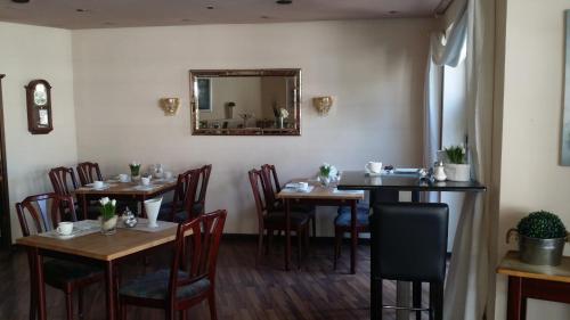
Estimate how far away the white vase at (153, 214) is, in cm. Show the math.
Opposite edges: (152, 198), (156, 226)
Actual size ~ 17.5 cm
Apparent size = sqrt((156 - 152)**2 + (226 - 198)**2) = 28 px
Focal length ~ 480 px
Depth = focal length * actual size / apparent size = 480 * 17.5 / 28 = 300.0 cm
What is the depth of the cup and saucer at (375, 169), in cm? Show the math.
Opposite edges: (365, 168), (382, 168)
Actual size ~ 11.2 cm
Apparent size = 382 - 365 = 17 px
Depth = focal length * actual size / apparent size = 480 * 11.2 / 17 = 316.2 cm
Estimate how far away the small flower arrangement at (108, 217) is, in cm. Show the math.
Opposite edges: (107, 197), (109, 233)
Actual size ~ 21.9 cm
Apparent size = sqrt((109 - 107)**2 + (233 - 197)**2) = 36 px
Depth = focal length * actual size / apparent size = 480 * 21.9 / 36 = 292.0 cm
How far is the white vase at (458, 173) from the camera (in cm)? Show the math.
Opposite edges: (444, 169), (470, 169)
Actual size ~ 14.5 cm
Apparent size = 470 - 444 = 26 px
Depth = focal length * actual size / apparent size = 480 * 14.5 / 26 = 267.7 cm
